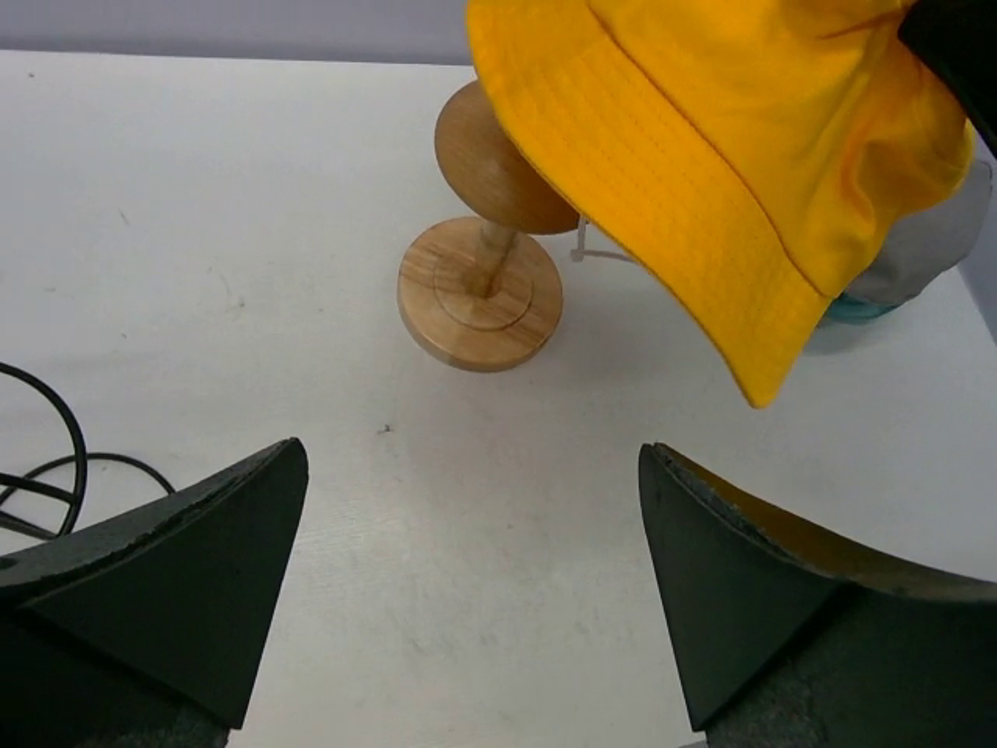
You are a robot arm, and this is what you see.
- To fix the centring error on the yellow hat @ column 750, row 141, should the camera be rotated left or right?
1: left 2: right
- 2: right
- Is the yellow hat @ column 750, row 141 farther from the right or left edge of the photo?
1: left 2: right
- 1: left
